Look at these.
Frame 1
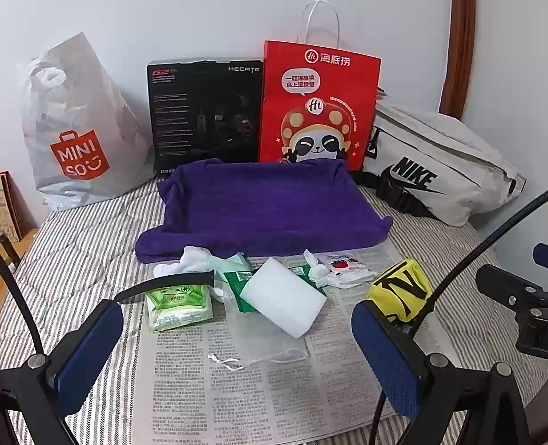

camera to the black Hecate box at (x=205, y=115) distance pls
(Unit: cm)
46.8
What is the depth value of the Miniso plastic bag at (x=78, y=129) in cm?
31.8
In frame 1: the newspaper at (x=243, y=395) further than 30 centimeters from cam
no
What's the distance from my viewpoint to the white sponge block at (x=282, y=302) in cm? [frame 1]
27.5
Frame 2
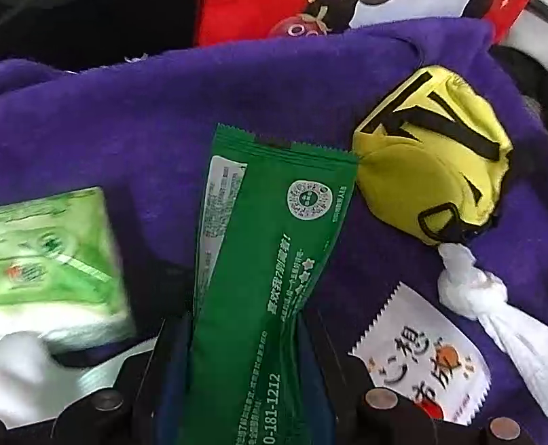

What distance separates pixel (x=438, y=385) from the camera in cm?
15.3
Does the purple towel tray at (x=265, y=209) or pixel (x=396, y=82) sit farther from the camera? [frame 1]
pixel (x=396, y=82)
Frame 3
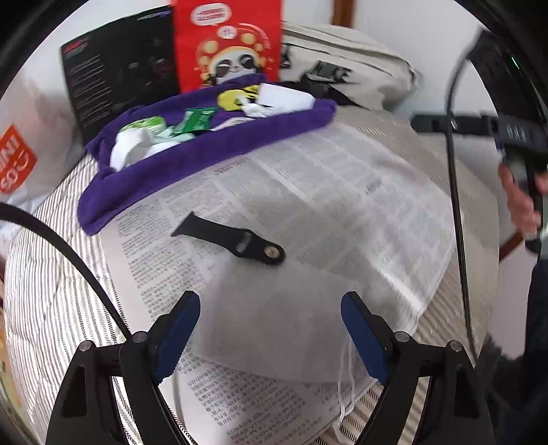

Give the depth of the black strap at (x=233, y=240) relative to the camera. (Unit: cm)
16.5
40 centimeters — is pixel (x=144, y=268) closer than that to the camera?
yes
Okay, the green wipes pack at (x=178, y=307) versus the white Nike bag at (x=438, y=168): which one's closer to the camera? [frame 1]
green wipes pack
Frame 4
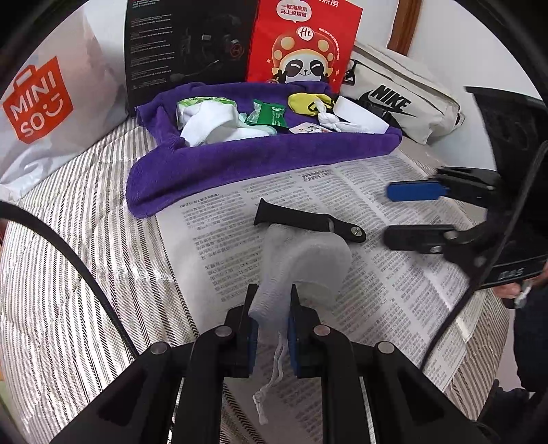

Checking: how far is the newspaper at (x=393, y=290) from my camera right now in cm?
14.1
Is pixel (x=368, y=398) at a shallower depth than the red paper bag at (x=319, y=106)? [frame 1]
yes
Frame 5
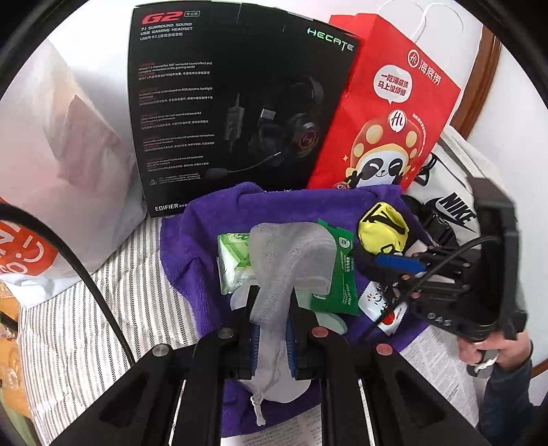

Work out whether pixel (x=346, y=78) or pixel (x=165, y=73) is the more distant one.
pixel (x=346, y=78)
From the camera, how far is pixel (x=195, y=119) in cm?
15.7
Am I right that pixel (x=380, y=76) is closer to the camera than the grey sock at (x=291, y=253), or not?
no
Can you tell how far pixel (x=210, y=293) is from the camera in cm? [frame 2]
12.1
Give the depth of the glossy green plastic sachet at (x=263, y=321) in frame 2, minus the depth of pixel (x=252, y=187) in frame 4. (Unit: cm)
-6.2
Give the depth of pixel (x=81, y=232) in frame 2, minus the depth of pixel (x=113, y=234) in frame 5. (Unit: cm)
-4.8
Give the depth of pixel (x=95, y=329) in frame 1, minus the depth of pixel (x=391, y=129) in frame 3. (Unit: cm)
-27.6
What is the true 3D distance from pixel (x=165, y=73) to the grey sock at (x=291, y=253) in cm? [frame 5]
16.6
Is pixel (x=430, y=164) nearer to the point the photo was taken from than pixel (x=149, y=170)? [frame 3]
no
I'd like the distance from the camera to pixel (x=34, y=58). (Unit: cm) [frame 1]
21.7
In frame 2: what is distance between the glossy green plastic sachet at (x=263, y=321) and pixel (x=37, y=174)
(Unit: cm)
11.1
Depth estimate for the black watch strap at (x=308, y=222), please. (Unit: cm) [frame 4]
16.3
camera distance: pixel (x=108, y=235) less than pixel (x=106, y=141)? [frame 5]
no
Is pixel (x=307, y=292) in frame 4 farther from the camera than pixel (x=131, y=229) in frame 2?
no
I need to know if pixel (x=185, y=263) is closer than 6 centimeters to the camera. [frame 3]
no
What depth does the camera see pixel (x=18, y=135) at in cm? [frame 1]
43.5
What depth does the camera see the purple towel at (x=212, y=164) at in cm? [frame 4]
15.6
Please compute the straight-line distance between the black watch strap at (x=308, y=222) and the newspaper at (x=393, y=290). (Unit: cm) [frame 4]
8.9
